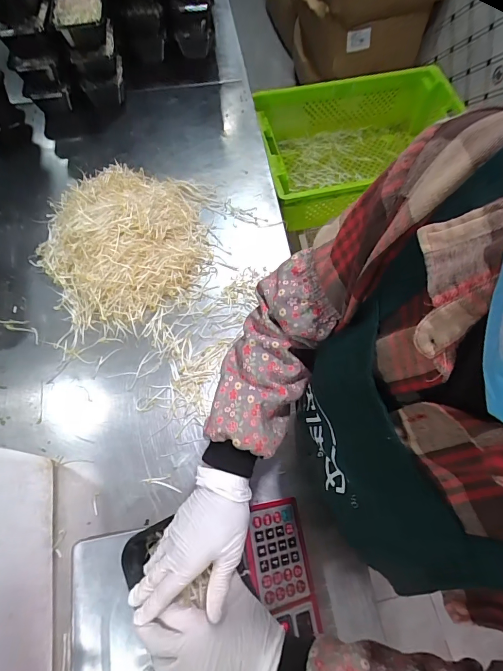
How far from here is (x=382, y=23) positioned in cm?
177.1

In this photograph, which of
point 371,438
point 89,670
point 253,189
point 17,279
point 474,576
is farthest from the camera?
point 253,189

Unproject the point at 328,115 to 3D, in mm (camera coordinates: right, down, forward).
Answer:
(258, -737, 1245)

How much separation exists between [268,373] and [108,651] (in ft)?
1.265

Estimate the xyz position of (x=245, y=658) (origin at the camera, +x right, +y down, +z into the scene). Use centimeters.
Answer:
(-0.6, 30.3, 35.2)

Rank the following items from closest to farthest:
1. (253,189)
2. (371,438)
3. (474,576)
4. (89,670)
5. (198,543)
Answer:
(474,576), (371,438), (198,543), (89,670), (253,189)

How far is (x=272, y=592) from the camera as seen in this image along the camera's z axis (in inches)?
19.61

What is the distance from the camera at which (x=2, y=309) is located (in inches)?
29.60

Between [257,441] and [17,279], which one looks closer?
[257,441]

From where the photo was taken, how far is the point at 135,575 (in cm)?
42.1

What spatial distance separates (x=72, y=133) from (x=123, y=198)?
40.2 cm

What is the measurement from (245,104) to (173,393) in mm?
834

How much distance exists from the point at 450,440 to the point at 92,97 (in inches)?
42.79

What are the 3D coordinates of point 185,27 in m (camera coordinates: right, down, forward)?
(-0.177, -0.823, 0.990)

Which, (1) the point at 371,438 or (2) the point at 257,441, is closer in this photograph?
(1) the point at 371,438

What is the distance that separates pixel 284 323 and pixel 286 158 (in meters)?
1.033

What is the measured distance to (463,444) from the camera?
0.262 meters

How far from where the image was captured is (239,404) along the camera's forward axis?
1.310ft

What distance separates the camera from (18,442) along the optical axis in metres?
0.639

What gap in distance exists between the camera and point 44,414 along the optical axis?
659mm

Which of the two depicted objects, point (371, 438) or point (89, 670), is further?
point (89, 670)

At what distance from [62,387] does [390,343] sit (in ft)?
1.967

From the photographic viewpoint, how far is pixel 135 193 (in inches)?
31.69
